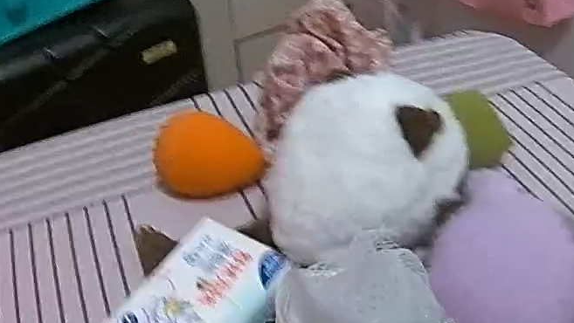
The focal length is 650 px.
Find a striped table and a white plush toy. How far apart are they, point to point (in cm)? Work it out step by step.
Striped table: pixel (43, 259), depth ≈ 27.6 cm
White plush toy: pixel (370, 172), depth ≈ 23.4 cm
Difference across the image ≈ 15.4 cm
Depth difference = 27.6 - 23.4 = 4.2 cm
Straight-line distance = sqrt(difference across the image^2 + depth difference^2) = sqrt(15.4^2 + 4.2^2) = 16.0 cm
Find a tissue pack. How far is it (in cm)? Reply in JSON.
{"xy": [183, 312], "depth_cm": 22.4}
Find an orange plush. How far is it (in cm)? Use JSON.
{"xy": [209, 154], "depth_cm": 29.4}
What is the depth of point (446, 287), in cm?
22.7
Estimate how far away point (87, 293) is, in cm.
26.1
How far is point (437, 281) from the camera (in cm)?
23.0
